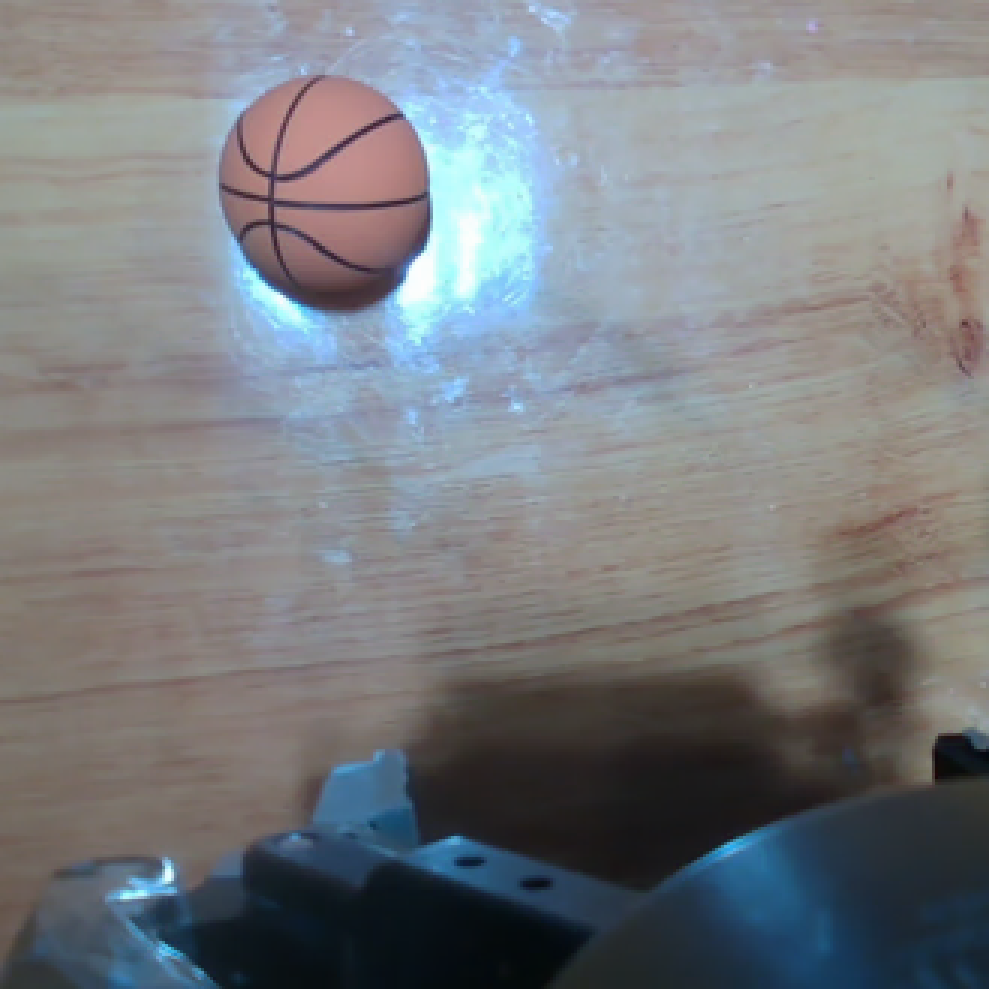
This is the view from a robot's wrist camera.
- To pick up the basketball seen at <326, 163>, how wide is it across? (in centimetres) Leave out the unit.
= 5.7
- what is distance of the basketball seen at <326, 163> to the camera
(in centimetres) Leave out the unit.
= 36.6
